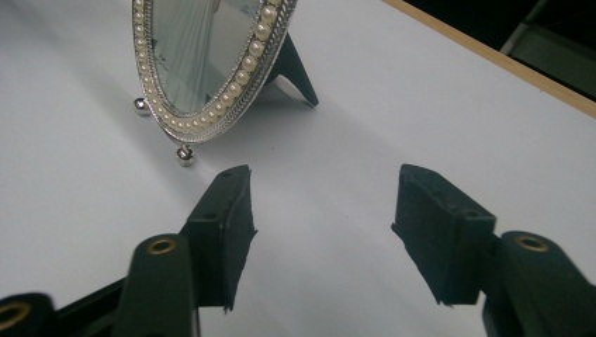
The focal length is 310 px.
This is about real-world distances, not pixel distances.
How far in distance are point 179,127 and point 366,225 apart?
0.130 metres

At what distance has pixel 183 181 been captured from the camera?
18.7 centimetres

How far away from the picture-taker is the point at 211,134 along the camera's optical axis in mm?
172

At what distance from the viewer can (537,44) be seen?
4.495ft

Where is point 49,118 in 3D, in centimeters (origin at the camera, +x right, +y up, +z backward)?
(-16.1, 3.2, -19.7)

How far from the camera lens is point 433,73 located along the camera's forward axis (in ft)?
1.078

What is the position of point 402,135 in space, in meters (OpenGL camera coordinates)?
(0.087, 0.027, -0.254)

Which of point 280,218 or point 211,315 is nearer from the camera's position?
point 211,315

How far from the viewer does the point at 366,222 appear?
0.634 feet

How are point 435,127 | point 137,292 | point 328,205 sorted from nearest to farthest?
point 137,292 < point 328,205 < point 435,127

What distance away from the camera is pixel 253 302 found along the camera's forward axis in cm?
15.0

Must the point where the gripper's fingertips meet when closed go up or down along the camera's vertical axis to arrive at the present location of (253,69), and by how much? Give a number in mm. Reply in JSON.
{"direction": "up", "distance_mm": 53}

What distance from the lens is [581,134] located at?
1.032 feet

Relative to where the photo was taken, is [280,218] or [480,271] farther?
[280,218]

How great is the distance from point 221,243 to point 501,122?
0.318m

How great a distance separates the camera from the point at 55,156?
0.590 feet

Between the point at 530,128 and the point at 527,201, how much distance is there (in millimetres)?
106

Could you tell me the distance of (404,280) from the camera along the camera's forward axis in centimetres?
17.3

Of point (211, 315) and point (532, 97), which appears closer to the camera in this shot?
point (211, 315)

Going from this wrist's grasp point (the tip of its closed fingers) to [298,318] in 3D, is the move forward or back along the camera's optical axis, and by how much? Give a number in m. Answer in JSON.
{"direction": "forward", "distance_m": 0.038}

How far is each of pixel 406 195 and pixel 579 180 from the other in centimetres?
27.6

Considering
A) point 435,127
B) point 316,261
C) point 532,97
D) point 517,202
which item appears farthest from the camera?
point 532,97

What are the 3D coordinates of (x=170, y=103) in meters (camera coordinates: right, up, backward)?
(-0.080, 0.041, -0.192)

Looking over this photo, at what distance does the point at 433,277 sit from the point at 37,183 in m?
0.201

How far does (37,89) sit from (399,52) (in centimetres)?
33.4

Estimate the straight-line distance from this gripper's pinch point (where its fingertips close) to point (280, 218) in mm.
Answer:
77

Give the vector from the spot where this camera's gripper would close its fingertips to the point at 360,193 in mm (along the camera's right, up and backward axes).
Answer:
(34, -10, -95)
